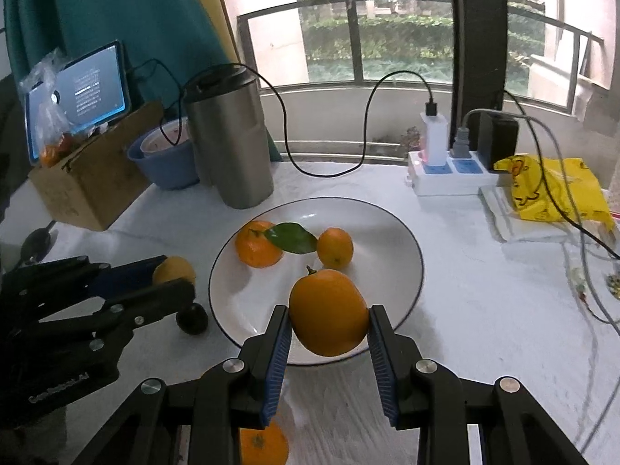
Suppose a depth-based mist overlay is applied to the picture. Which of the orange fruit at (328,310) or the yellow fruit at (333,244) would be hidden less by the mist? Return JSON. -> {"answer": "the orange fruit"}
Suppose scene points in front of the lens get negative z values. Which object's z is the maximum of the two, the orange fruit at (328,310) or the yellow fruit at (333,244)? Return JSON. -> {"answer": "the orange fruit"}
